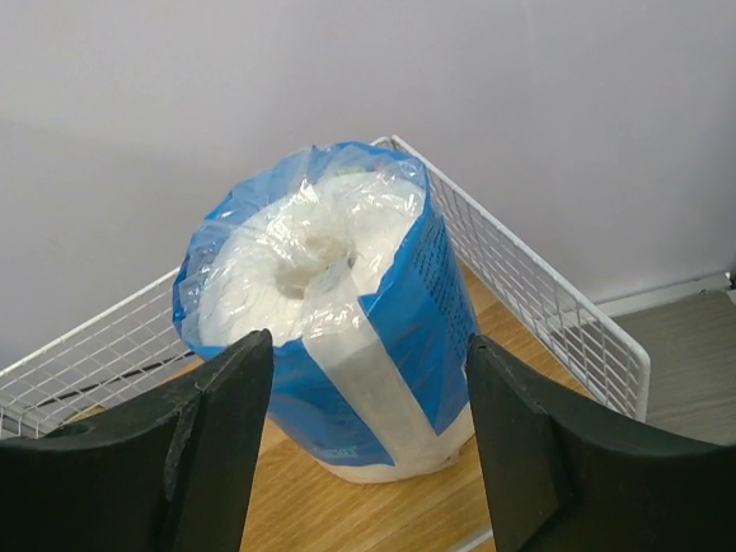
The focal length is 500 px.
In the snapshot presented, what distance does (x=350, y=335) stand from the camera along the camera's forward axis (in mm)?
156

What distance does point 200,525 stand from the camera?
90mm

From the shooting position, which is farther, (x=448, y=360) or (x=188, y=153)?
(x=188, y=153)

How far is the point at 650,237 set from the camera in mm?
628

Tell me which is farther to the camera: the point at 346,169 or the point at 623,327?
the point at 623,327

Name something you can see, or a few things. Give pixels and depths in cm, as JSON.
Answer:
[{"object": "paper towel roll", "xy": [350, 350], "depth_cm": 15.8}]

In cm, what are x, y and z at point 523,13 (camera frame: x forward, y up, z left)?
(41.8, 22.1, -13.1)

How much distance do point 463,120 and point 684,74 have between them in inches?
8.29

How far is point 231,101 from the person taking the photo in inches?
18.39

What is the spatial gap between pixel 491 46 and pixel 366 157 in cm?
30.9

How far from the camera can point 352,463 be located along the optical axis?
212 mm

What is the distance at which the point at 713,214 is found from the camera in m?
0.604

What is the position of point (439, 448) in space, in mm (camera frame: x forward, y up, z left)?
(218, -76, -31)

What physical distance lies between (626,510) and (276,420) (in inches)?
6.09

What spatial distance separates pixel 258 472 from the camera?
269 millimetres

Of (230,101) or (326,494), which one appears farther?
(230,101)

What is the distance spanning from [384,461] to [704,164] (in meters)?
0.539

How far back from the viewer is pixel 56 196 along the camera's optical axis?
537 millimetres
